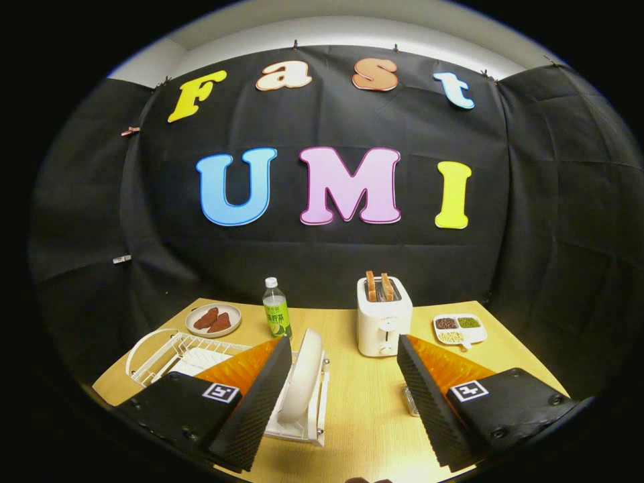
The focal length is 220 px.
the dish rack @ (182,355) z-depth:
41.1 cm
sensor-to-spot at pixel (205,164) distance:
66.9 cm
the wooden table @ (357,402) depth:
30.9 cm
viewer distance to the spot at pixel (501,362):
31.7 cm
d(the wooden table @ (357,402), the toaster @ (384,326)):
19.9 cm
the toaster @ (384,326)/the spot at pixel (255,255) closer to camera:
the toaster @ (384,326)
the spot at pixel (246,221) range from camera:
71.2 cm
point-to-point distance the dish rack @ (182,355)–the spot at pixel (243,213):
54.0 cm
